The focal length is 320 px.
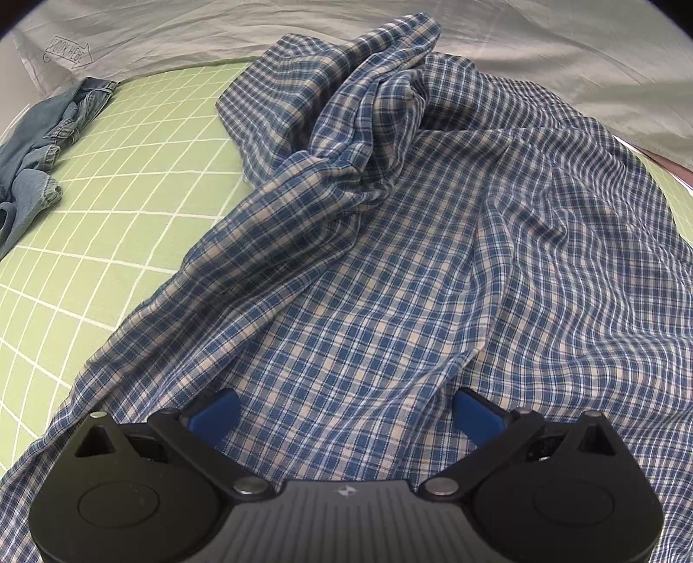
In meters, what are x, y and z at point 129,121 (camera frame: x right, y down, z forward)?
(-0.284, -0.250, 0.286)

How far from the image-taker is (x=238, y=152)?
0.787 feet

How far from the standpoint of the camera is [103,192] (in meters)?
0.227

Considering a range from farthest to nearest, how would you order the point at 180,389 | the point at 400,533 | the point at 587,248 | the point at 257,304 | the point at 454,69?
the point at 454,69, the point at 587,248, the point at 257,304, the point at 180,389, the point at 400,533

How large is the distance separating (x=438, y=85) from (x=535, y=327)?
21.8cm

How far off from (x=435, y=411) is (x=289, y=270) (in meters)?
0.105

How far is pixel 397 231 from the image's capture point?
0.195m

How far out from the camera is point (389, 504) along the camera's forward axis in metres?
0.054

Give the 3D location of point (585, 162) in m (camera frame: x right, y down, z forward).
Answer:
(0.242, -0.158, 0.240)

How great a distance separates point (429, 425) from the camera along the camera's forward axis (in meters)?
0.144

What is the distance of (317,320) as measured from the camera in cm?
16.9

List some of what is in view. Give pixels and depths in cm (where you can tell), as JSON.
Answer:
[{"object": "blue-and-white checked cotton shirt", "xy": [390, 260], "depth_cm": 18.6}, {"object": "pale grey printed sheet", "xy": [520, 48]}, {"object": "crumpled blue denim garment", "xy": [39, 152]}, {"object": "white grid", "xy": [130, 182], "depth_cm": 23.1}]

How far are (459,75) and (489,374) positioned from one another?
0.261 metres

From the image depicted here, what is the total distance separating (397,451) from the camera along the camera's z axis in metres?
0.135

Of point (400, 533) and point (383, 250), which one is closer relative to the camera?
point (400, 533)

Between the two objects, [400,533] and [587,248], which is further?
[587,248]

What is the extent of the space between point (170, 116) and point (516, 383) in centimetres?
42.1

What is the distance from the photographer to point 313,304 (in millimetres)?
172
